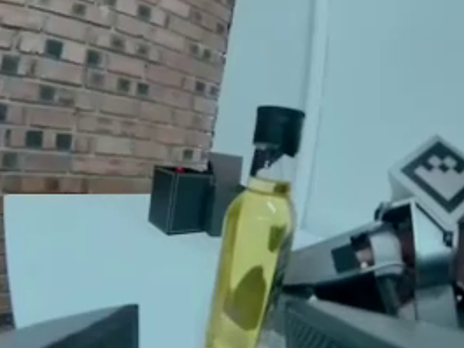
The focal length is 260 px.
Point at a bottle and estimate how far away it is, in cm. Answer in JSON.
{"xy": [258, 228], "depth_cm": 15.1}
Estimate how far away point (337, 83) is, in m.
0.598
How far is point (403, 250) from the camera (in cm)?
15.7
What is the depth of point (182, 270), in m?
0.347
